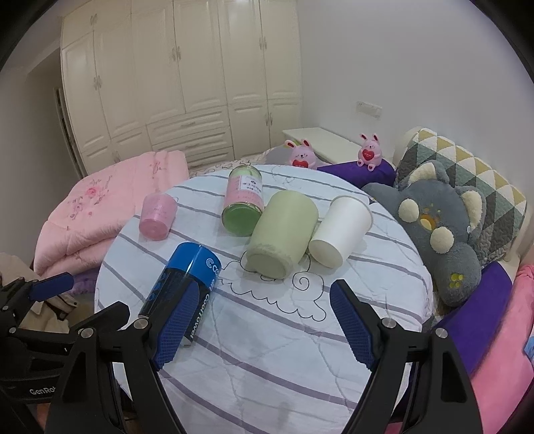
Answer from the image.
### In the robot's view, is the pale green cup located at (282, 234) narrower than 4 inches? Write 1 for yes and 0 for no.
1

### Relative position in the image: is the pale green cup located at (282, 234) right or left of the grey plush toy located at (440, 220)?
left

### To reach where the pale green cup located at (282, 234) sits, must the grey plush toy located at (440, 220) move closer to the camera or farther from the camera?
closer

